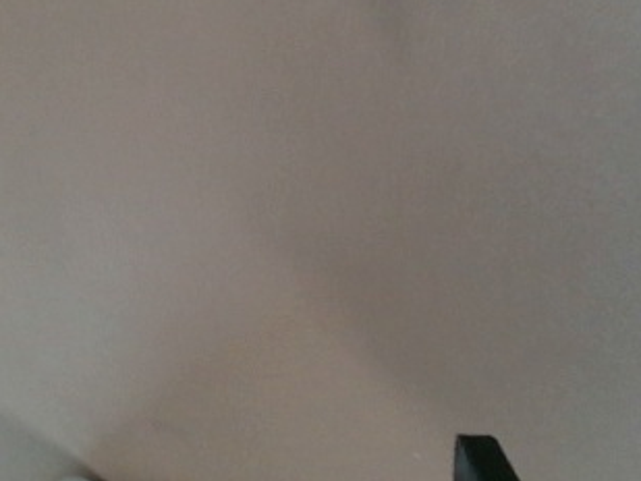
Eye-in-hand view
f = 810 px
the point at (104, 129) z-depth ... 28.7 centimeters
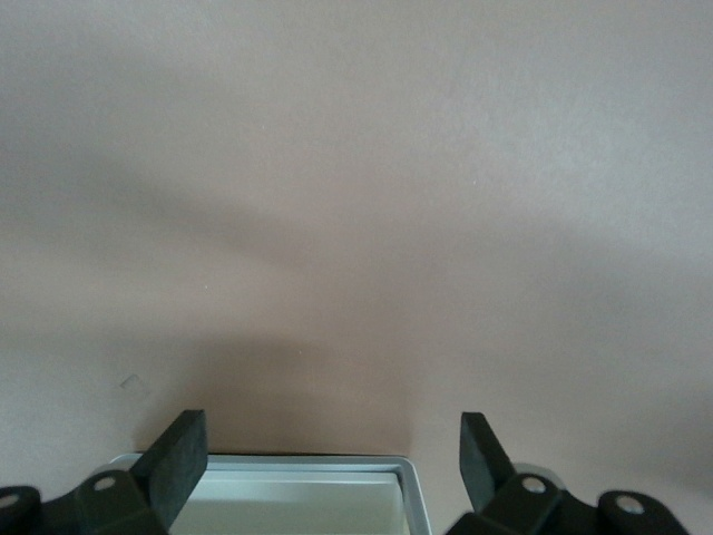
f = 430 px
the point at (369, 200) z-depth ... 33.5 centimeters
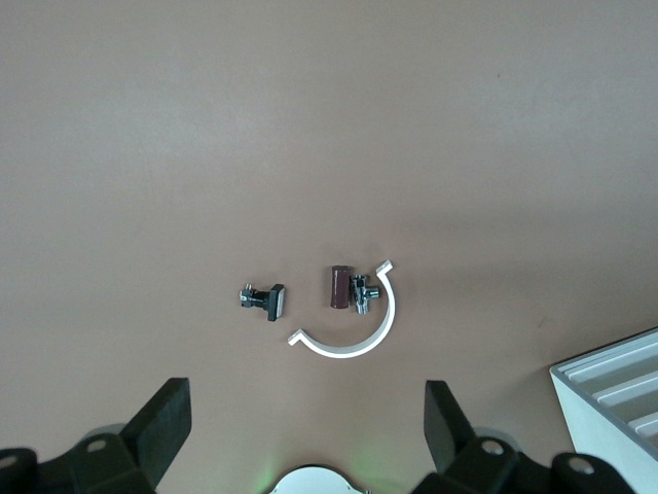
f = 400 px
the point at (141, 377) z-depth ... 64.5 centimeters
